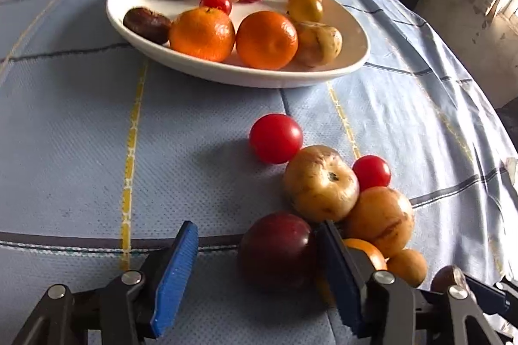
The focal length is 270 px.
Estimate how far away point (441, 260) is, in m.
0.16
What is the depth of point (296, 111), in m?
0.20
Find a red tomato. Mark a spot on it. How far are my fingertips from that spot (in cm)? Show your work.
Where the fingertips would meet: pixel (256, 230), depth ≈ 13.1 cm
Red tomato: pixel (276, 137), depth ≈ 15.0 cm
Ahead = object depth − fingertip depth = 15.0 − 13.1 = 1.9 cm
Right of the fingertips ≈ 1.1 cm
Down from the fingertips ≈ -4.9 cm
Straight-line distance = √(ahead² + right² + down²) = √(1.9² + 1.1² + (-4.9)²) = 5.4 cm
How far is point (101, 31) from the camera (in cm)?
20.1
